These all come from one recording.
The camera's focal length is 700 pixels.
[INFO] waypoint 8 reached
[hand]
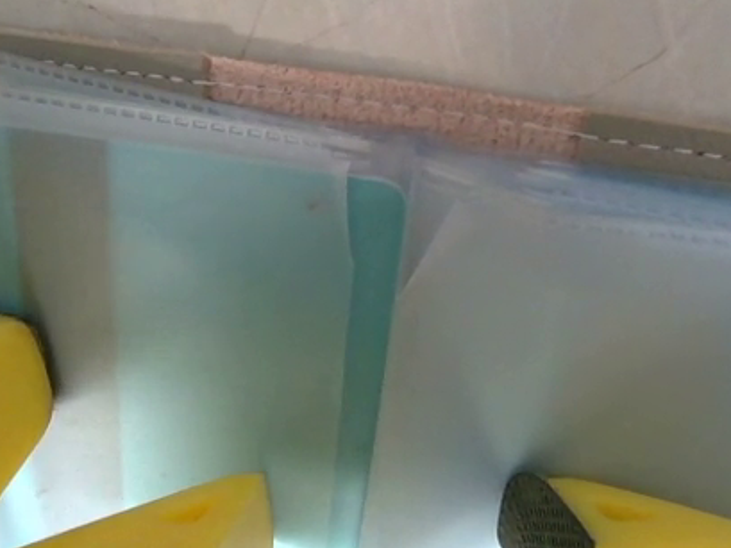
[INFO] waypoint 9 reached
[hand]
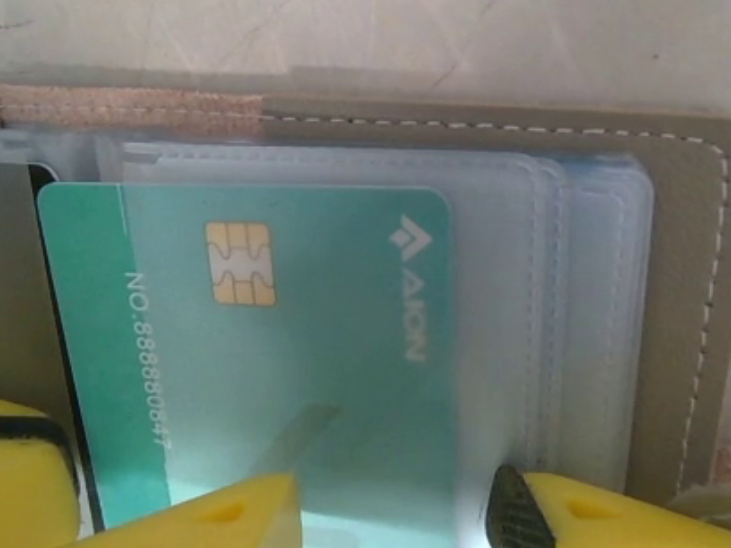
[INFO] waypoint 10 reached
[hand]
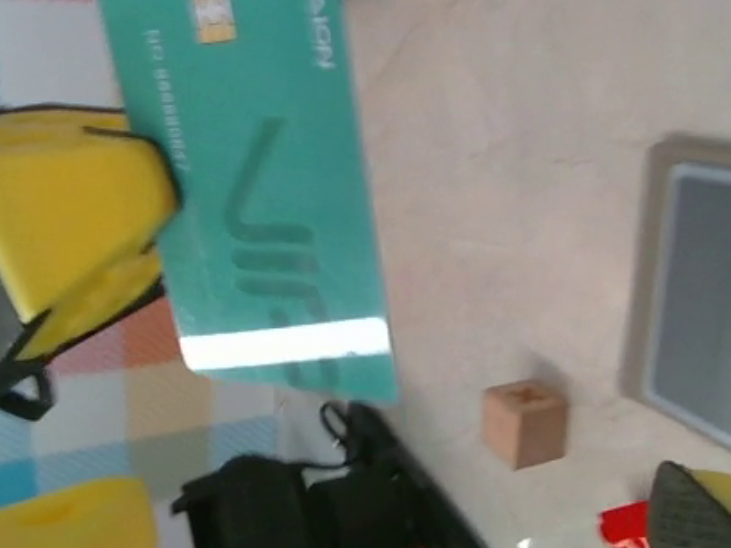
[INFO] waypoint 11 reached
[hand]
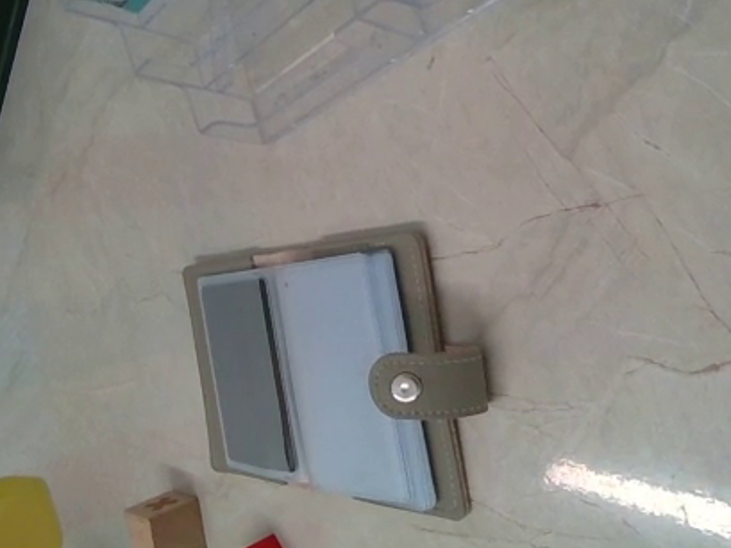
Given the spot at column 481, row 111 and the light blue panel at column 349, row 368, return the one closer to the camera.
The spot at column 481, row 111
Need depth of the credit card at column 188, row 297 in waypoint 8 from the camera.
Around 89 millimetres
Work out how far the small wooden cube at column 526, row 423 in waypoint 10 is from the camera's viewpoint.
Around 325 millimetres
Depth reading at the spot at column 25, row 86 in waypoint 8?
Around 89 millimetres
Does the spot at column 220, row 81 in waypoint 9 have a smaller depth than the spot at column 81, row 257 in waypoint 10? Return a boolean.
True
